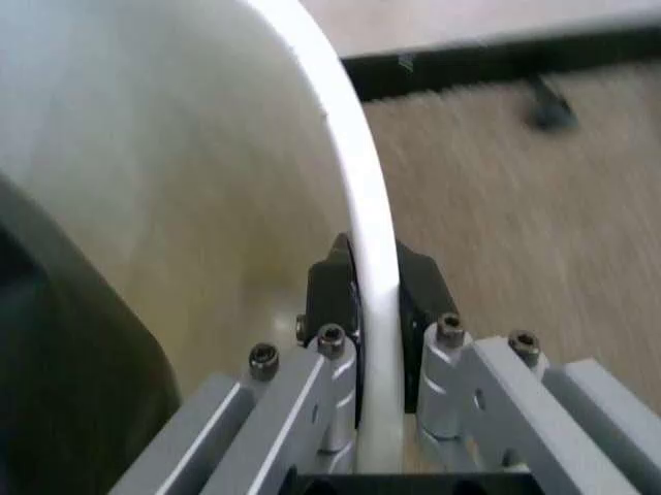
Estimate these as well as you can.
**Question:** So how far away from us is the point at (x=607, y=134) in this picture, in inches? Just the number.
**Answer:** 14.0

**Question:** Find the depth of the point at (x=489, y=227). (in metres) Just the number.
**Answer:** 0.347

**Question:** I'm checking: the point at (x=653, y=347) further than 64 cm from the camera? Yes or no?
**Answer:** no

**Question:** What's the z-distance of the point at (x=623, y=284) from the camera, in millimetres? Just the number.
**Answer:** 313

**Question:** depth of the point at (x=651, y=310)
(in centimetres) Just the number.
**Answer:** 30.3

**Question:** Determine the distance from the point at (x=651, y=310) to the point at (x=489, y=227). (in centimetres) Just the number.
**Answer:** 15.0

